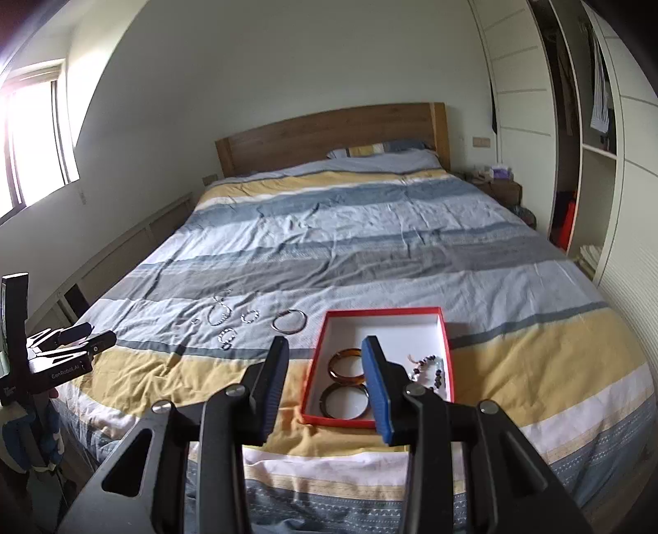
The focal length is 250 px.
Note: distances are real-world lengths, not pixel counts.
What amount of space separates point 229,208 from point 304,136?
0.852 metres

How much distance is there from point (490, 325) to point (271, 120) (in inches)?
80.02

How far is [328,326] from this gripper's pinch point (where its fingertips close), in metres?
0.336

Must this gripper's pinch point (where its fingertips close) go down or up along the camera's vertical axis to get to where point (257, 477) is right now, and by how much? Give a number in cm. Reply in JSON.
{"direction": "down", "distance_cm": 20.8}

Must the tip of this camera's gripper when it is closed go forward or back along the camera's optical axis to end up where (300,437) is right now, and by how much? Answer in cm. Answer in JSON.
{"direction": "forward", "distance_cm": 16.7}

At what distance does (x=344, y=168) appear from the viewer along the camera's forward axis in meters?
1.537

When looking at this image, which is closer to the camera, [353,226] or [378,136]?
[353,226]

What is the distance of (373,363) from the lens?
0.297ft

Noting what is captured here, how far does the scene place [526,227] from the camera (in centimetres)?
64.4

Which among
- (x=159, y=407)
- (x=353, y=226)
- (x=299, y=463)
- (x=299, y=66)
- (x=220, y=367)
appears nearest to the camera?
(x=159, y=407)

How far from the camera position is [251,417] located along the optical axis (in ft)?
0.209

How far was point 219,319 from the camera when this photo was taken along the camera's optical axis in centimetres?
54.9

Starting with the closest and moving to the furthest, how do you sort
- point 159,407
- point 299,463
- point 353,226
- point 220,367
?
1. point 159,407
2. point 299,463
3. point 220,367
4. point 353,226

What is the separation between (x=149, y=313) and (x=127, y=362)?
19.0cm

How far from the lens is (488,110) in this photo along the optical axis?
140.2 cm

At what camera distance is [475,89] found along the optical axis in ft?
4.363

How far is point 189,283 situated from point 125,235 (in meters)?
1.256

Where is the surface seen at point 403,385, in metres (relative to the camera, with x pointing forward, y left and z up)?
(0.077, -0.026, -0.037)

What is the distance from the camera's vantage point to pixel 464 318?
41.6 centimetres

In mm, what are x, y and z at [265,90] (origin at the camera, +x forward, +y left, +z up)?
(1582, 487, 1491)

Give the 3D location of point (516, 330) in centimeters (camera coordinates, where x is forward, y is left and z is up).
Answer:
(34.8, -33.9, -9.7)

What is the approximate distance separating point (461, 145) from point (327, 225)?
1.565 metres

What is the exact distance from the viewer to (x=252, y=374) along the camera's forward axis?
84 mm

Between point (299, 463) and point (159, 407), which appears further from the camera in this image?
point (299, 463)

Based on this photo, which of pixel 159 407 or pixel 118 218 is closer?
pixel 159 407

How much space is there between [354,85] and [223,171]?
1.304 metres

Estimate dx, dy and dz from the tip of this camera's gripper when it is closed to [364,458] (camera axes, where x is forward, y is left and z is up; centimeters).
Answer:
(11.9, -4.7, -18.7)
